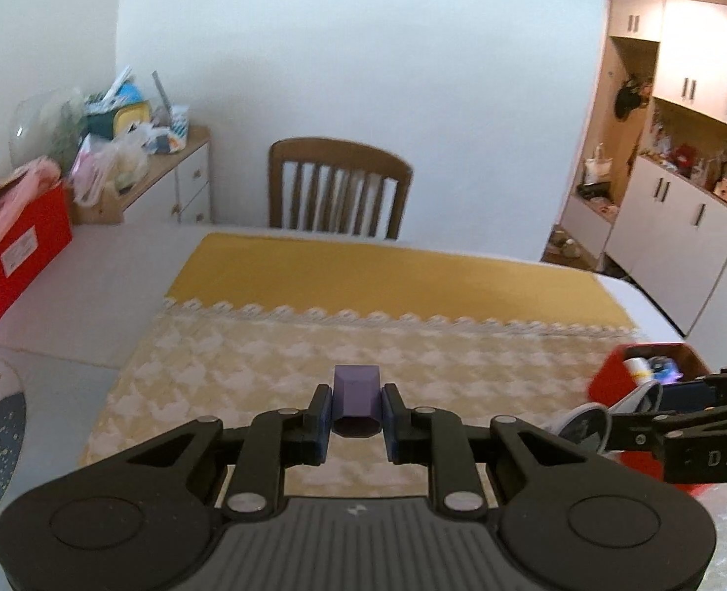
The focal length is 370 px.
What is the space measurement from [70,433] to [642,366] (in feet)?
1.858

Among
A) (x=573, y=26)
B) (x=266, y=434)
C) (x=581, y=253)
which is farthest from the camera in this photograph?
(x=581, y=253)

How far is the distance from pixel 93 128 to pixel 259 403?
81.3 centimetres

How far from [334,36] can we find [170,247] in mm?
829

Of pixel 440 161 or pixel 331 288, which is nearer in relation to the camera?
pixel 331 288

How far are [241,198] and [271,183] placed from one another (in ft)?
0.410

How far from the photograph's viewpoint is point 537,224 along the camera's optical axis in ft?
4.309

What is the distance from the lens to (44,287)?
1.206 ft

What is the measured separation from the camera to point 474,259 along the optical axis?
1.827 feet

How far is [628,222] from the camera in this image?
2.060 metres

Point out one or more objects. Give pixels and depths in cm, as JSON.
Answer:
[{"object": "small purple hexagonal tube", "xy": [357, 401], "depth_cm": 14.0}, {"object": "sunglasses", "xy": [587, 428], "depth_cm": 13.0}, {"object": "red box", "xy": [611, 376], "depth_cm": 31.3}]

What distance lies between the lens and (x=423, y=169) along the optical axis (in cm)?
115.9

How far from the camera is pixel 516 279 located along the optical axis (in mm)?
530

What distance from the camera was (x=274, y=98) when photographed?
3.228ft

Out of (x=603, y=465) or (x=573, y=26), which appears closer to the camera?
(x=603, y=465)

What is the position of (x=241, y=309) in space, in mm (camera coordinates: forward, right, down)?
(389, -133, 15)

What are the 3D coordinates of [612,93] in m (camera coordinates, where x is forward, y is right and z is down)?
(2.191, 2.052, -1.676)

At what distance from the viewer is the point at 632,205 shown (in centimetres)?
199.8
